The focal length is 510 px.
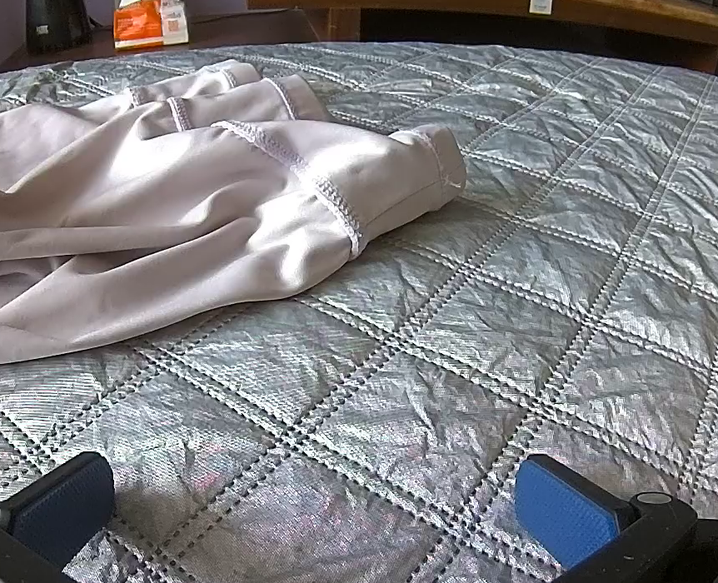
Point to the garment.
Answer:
(82,221)

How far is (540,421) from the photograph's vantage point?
0.478 feet

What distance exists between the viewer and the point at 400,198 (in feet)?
0.670

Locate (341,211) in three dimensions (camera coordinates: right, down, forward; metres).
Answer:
(-0.006, -0.029, 0.191)

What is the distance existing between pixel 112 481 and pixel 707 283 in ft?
0.812

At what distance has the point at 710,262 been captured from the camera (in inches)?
8.69

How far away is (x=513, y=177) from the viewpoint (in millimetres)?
268

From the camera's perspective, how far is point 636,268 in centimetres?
21.1

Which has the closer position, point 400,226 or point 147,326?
point 147,326

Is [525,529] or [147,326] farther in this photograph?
[147,326]

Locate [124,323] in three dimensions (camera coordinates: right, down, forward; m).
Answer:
(-0.076, 0.010, 0.159)

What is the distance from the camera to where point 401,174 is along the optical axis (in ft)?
0.664

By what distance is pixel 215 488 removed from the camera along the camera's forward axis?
12.4 cm

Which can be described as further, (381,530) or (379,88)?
(379,88)

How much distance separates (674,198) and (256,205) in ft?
0.793

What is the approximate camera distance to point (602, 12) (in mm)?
655

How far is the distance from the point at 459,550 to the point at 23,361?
0.148 metres
